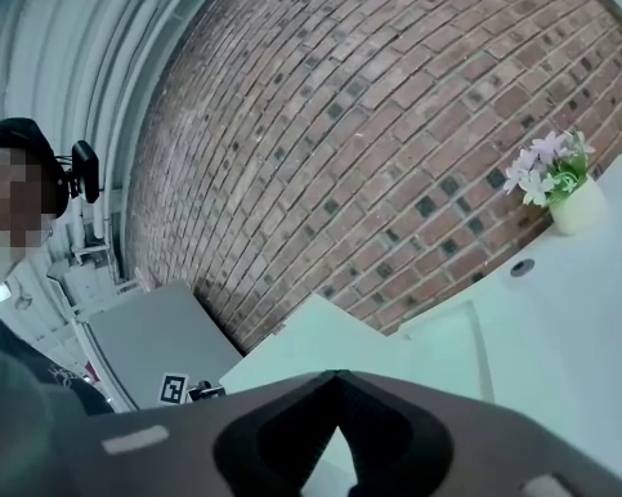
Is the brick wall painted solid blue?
No, it is reddish-brown.
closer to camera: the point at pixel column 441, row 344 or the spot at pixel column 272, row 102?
The point at pixel column 441, row 344.
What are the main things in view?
A brick wall, potted flowers, white surfaces, a grey panel, a black-and-white square marker, part of a person and a dark gripper.
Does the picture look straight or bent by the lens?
It looks strongly bent, as if taken through a wide-angle or fisheye lens.
